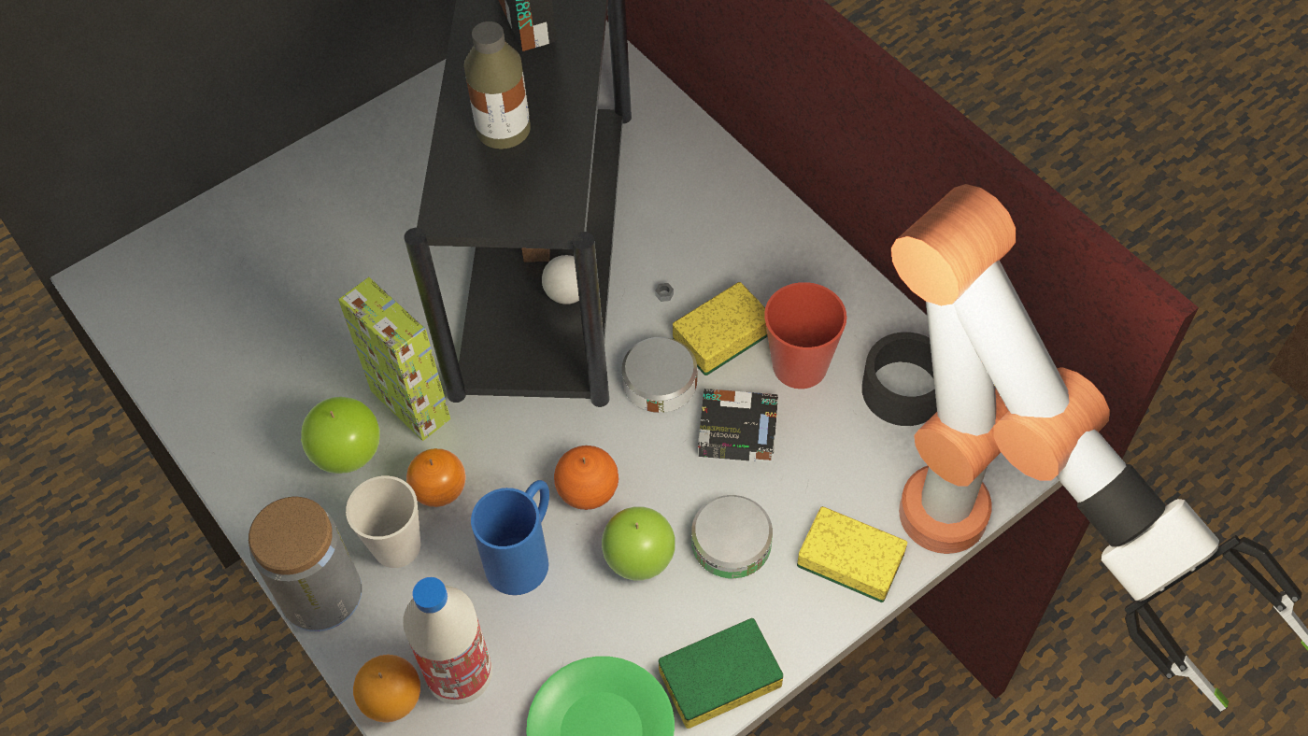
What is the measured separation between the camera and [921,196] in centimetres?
167.7

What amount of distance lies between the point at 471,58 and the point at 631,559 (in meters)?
0.522

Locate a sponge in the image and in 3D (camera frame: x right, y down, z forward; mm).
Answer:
(722, 328), at (78, -45, 1663)

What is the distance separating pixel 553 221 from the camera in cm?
142.3

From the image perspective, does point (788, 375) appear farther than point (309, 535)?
Yes

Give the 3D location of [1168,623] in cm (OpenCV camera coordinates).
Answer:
(83.3, 41.4, 236.4)

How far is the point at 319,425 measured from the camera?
1.559 meters

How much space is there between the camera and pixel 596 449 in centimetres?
155.6

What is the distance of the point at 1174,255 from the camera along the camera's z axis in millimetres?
2761

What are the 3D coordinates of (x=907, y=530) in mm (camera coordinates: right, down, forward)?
(269, 173, 1547)

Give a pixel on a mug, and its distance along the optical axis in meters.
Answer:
(510, 527), 1.540 meters

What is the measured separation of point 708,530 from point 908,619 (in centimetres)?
95.5

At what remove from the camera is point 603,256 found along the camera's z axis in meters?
1.748

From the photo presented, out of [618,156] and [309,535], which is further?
[618,156]

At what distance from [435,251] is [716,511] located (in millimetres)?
502

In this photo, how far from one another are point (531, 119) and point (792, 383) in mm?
421

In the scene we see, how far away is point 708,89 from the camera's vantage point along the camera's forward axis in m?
1.964

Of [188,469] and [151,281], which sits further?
[151,281]

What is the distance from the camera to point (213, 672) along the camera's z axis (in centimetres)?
235.8
